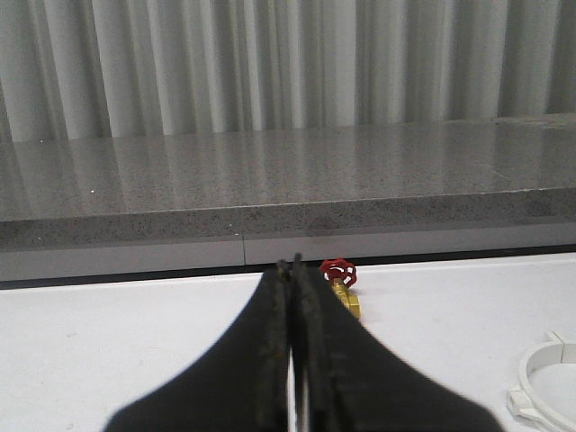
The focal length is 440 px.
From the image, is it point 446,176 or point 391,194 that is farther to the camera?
point 446,176

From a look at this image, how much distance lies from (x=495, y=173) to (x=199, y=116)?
714 mm

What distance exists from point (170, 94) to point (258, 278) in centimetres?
63.0

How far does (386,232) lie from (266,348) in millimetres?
545

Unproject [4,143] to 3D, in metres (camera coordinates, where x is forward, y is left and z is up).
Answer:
(1.122, 0.715, 0.132)

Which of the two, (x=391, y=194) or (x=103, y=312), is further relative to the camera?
(x=391, y=194)

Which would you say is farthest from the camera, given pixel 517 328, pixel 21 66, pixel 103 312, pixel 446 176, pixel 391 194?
pixel 21 66

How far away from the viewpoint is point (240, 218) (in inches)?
22.88

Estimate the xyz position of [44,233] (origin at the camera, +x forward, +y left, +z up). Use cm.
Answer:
(58.3, 32.0, -4.9)

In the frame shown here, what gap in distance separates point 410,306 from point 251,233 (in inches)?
8.66

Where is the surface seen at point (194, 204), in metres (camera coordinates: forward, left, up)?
(0.595, 0.127, -0.012)

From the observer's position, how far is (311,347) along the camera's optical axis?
82 mm

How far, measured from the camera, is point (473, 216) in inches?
22.90

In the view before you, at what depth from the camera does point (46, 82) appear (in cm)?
110.9

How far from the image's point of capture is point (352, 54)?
1054 mm

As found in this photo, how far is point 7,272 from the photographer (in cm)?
60.4

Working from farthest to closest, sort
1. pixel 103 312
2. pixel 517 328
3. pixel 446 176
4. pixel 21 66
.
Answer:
pixel 21 66
pixel 446 176
pixel 103 312
pixel 517 328

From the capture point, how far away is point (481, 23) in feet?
3.532

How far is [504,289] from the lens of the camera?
53.0 centimetres

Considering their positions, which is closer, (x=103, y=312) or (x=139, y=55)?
(x=103, y=312)

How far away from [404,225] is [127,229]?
366 mm

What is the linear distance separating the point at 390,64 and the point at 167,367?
894mm

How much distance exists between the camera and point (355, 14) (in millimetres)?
1029
